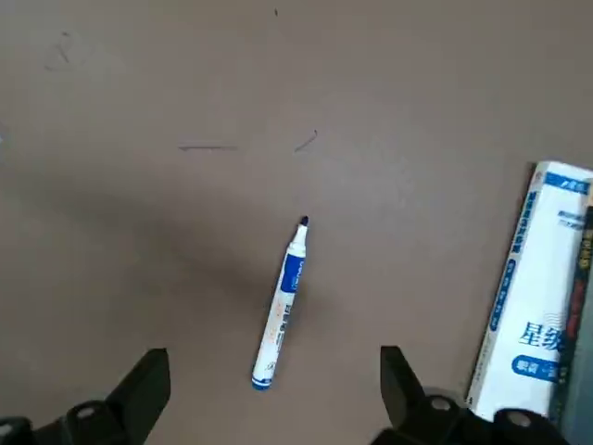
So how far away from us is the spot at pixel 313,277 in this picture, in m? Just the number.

0.279

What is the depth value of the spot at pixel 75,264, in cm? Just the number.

27.2

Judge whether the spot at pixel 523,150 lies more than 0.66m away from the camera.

no

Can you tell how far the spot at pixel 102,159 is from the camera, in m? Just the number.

0.268

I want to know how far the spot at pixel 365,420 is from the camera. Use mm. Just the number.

288

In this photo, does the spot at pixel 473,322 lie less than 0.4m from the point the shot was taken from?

yes

